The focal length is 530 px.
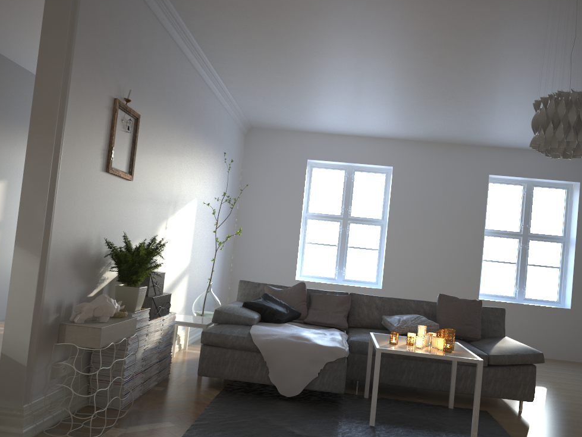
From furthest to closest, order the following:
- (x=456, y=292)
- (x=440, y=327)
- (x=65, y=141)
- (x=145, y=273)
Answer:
1. (x=456, y=292)
2. (x=440, y=327)
3. (x=145, y=273)
4. (x=65, y=141)

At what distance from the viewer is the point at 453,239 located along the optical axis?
23.8 feet

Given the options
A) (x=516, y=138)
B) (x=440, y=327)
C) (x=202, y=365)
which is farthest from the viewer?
(x=516, y=138)

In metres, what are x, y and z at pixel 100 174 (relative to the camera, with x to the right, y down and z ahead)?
(-1.16, -0.27, 3.22)

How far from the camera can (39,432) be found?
8.86ft

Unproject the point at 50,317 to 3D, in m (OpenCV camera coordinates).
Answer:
(-1.28, 0.53, 2.79)

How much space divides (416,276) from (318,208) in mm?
1692

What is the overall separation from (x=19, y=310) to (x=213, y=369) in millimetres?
1569

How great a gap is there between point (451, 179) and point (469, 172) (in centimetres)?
27

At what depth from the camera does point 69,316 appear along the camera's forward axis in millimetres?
2988

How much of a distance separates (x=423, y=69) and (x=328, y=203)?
325cm

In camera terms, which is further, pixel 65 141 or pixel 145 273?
pixel 145 273

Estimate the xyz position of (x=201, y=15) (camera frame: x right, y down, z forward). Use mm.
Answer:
(-680, -1544, 4045)

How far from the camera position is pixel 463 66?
4.53m

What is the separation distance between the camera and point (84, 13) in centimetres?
287

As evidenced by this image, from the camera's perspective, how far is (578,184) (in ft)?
23.7

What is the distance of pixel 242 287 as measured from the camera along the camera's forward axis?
516 cm

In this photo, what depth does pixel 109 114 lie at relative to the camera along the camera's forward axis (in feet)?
10.7

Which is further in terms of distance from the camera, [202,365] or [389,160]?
[389,160]

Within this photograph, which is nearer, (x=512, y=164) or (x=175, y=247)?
(x=175, y=247)

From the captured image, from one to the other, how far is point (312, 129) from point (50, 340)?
16.9 feet

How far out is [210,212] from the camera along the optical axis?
19.8 feet

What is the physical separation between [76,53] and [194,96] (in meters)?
2.19
